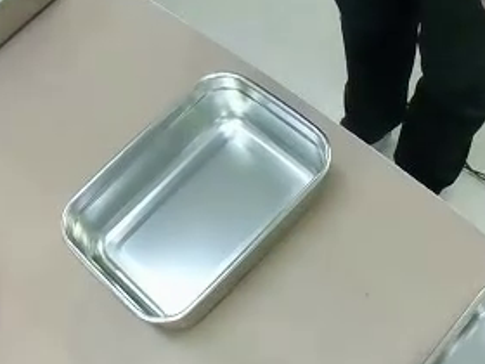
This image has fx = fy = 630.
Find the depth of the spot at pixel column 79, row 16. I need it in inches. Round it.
24
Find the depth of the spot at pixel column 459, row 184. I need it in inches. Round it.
56
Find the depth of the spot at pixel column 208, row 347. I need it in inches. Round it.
17
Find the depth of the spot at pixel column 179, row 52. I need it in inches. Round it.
22
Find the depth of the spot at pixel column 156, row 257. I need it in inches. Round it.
19
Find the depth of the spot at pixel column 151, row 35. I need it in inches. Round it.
23
